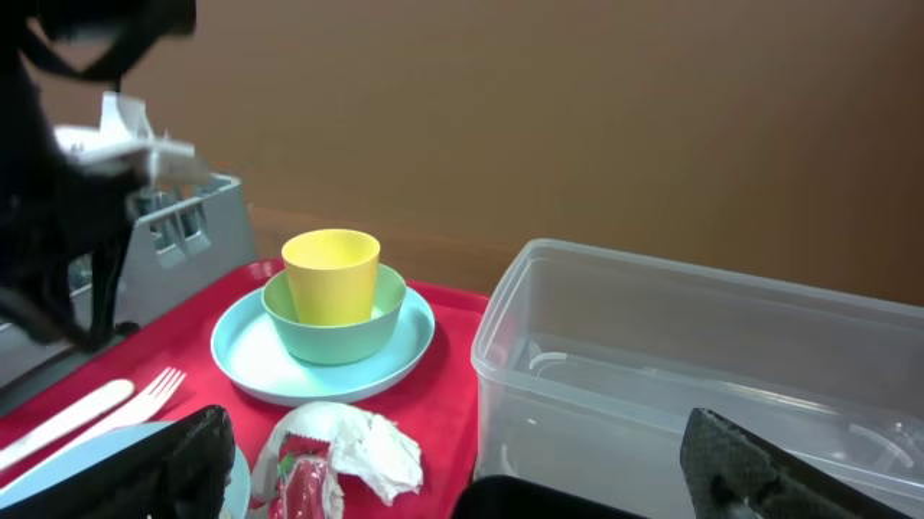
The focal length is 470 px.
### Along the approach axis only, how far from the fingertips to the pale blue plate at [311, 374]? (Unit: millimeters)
225 mm

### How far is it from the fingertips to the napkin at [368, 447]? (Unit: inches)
8.4 in

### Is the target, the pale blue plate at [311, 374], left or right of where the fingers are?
left

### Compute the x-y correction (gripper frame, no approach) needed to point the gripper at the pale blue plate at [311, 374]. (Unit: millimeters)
117 mm to the left, 165 mm down

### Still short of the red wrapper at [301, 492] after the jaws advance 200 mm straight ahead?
no

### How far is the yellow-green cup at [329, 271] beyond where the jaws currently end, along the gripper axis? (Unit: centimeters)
24.2 cm

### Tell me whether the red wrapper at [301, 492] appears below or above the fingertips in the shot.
below

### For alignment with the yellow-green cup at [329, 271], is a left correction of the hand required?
yes

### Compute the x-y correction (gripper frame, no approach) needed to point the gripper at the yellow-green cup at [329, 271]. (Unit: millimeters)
97 mm to the left, 84 mm down

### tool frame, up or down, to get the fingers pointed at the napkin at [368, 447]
down

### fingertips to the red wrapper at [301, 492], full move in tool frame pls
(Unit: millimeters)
81 mm to the left, 139 mm down, 96 mm forward

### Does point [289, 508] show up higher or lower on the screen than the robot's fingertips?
lower

